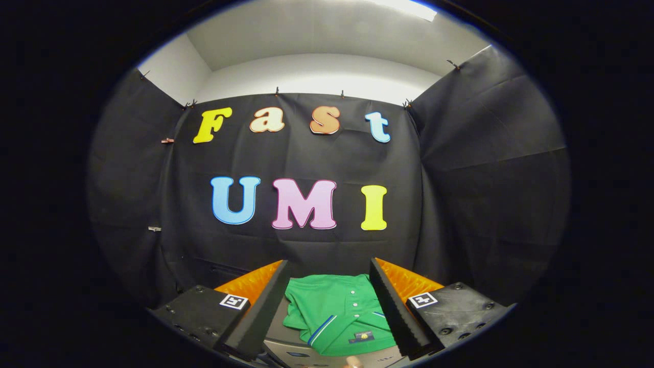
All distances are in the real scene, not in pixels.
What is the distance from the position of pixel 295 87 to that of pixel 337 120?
0.61m

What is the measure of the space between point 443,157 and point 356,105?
2.506ft

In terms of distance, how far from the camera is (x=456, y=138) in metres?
0.68

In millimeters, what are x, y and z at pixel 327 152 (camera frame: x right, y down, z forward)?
(-27, -273, 1000)

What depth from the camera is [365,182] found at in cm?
99.0

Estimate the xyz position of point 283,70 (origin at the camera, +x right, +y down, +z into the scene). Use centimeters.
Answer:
(-50.0, -145.0, 125.0)

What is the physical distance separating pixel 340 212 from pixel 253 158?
63.8 cm

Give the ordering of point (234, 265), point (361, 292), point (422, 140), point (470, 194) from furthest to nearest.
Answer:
point (422, 140)
point (234, 265)
point (470, 194)
point (361, 292)

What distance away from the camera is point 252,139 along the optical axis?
95.2 centimetres

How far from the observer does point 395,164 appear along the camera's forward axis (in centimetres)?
102.0

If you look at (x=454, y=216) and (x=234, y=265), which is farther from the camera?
(x=234, y=265)

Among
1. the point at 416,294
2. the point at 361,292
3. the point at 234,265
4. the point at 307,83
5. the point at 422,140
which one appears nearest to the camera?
the point at 416,294

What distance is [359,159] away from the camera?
1016 millimetres

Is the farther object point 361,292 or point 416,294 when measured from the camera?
point 361,292

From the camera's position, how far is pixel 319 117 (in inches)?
41.13

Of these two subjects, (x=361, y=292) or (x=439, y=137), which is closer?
(x=361, y=292)

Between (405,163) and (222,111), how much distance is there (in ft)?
4.77

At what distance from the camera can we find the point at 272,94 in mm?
1052

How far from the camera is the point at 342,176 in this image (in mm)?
981

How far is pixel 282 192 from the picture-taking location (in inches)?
35.93

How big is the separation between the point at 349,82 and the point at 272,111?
815 mm

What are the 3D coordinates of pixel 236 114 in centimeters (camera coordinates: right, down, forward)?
(-70.6, -65.6, 97.6)

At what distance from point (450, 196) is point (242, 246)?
1.20 metres
